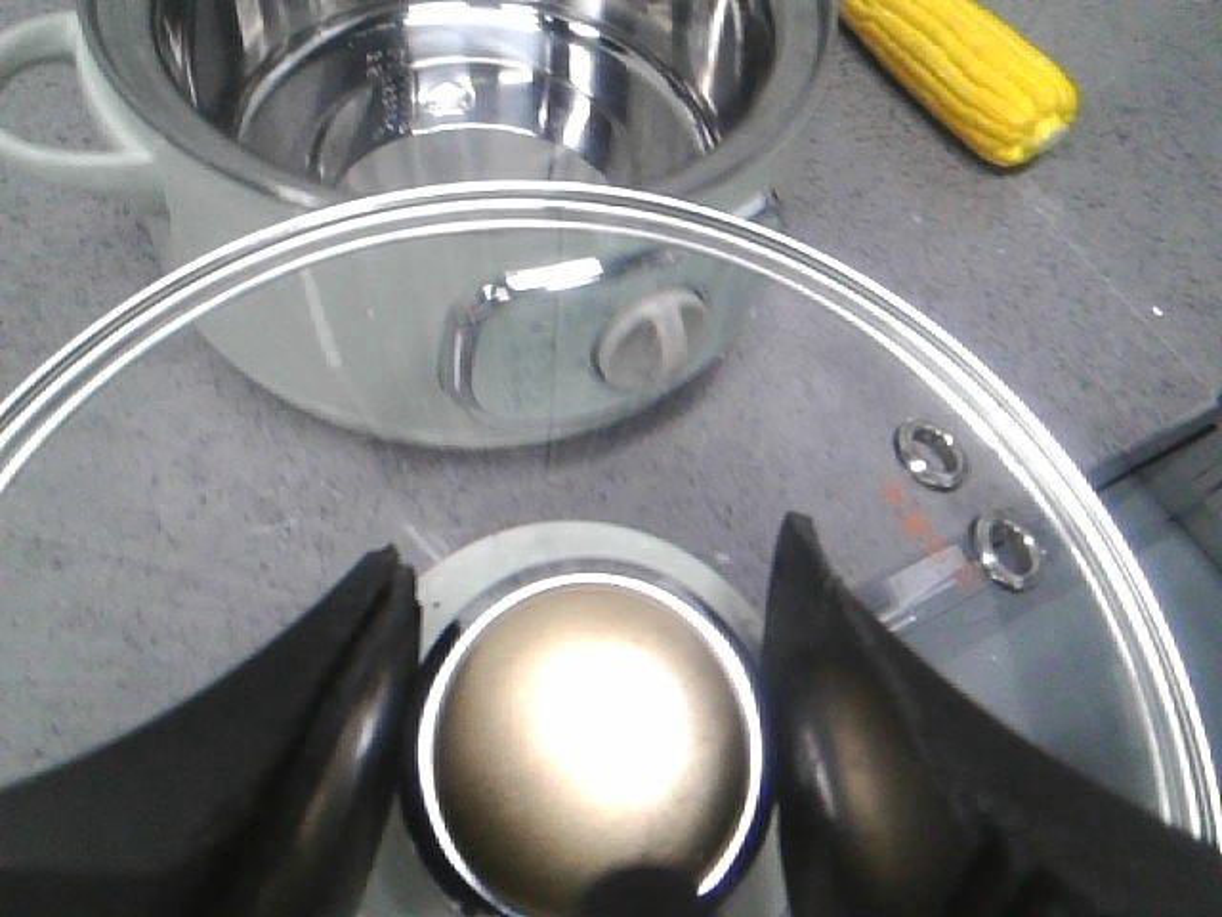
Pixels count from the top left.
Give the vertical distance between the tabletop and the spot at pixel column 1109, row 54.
It's 0.0 inches up.
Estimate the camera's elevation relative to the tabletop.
It's 12.5 inches up.
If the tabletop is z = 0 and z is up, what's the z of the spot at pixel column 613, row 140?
Its height is 1.1 inches.
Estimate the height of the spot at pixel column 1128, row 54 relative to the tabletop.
Its height is 0.0 inches.
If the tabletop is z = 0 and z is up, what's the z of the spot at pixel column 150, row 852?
Its height is 9.8 inches.
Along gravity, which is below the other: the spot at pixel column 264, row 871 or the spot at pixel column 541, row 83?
The spot at pixel column 541, row 83 is lower.
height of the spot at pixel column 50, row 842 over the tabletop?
Its height is 9.8 inches.
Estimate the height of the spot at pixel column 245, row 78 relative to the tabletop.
Its height is 2.4 inches.
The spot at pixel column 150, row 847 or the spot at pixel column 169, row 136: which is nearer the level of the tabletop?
The spot at pixel column 169, row 136 is lower.
